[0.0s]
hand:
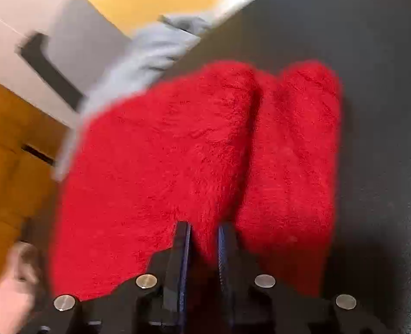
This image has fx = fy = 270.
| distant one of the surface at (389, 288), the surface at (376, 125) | The surface at (376, 125). |
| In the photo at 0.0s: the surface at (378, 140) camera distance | 155 millimetres. |
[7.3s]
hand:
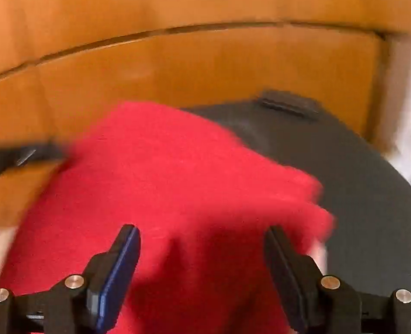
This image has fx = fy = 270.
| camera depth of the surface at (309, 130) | 450 millimetres. |
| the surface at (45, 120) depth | 658 millimetres. |
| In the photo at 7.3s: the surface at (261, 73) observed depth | 699 millimetres. |
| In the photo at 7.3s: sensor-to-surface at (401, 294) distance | 64 millimetres. |
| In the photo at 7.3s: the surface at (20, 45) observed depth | 527 millimetres. |
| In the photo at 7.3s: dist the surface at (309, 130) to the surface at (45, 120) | 682 millimetres. |
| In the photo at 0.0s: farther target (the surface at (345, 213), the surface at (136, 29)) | The surface at (136, 29). |
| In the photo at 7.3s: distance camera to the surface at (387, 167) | 354 millimetres. |
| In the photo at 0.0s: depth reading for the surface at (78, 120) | 1005 millimetres. |
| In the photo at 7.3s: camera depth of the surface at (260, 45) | 653 millimetres. |
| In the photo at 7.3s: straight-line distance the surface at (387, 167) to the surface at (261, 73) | 452 millimetres. |
